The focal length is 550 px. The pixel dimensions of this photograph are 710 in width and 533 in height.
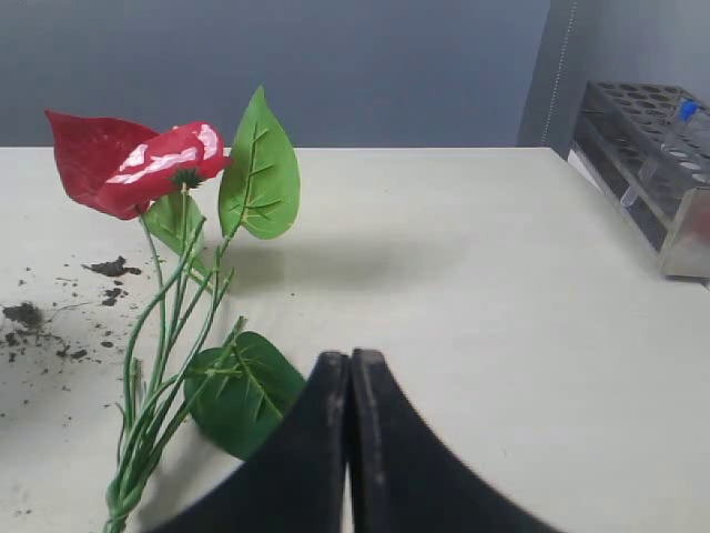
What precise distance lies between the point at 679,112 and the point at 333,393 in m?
0.571

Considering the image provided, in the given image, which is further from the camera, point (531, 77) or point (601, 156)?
point (531, 77)

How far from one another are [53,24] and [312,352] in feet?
2.285

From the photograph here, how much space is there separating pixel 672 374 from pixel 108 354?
1.277ft

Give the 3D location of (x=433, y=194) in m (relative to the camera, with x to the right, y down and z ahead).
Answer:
(0.088, -0.053, 0.598)

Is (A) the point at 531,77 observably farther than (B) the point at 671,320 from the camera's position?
Yes

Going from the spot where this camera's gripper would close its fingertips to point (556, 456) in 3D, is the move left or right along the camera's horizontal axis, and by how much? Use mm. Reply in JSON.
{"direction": "right", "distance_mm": 120}

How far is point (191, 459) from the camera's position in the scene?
1.013ft

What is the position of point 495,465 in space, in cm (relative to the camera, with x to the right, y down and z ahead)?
(8.2, 12.7, 31.6)

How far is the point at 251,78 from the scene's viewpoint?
0.883 m

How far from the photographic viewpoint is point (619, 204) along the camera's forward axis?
558 millimetres

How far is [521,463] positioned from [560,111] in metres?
0.854

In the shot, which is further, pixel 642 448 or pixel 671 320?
pixel 671 320

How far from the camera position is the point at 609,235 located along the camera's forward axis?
0.541 metres

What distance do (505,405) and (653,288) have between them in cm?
20.9

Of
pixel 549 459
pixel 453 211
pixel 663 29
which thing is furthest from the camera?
pixel 663 29

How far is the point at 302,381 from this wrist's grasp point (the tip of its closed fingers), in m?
0.245

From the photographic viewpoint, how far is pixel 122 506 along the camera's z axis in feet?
0.865

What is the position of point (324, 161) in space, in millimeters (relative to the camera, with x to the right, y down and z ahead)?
(-34, -99, 658)

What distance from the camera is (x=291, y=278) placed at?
17.98 inches

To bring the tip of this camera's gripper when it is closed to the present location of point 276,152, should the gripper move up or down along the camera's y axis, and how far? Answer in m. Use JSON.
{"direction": "up", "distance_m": 0.099}

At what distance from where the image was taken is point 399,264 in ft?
1.577

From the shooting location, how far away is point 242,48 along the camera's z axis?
857 mm

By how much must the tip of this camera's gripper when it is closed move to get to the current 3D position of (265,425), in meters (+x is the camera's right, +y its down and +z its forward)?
(-0.050, 0.074, 0.197)

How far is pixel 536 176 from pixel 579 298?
23.7cm

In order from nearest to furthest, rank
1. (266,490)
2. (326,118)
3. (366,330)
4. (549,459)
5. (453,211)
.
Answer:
(266,490) < (549,459) < (366,330) < (453,211) < (326,118)

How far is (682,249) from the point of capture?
0.464 metres
